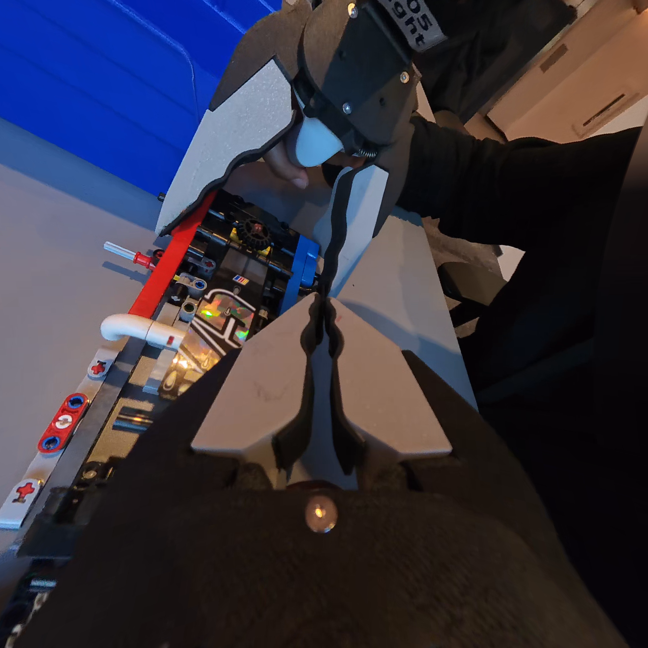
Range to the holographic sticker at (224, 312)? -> About 12.3 centimeters.
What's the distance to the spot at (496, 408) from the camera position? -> About 29.0 centimeters.
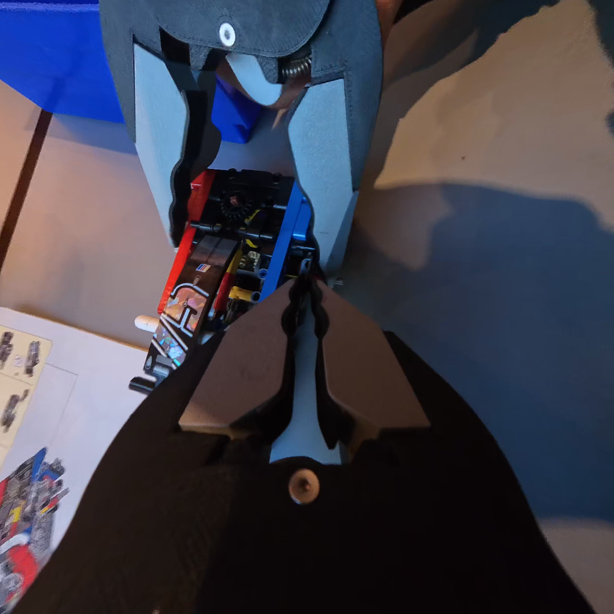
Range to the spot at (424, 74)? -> About 20.6 centimeters.
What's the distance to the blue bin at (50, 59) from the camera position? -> About 19.6 centimeters.
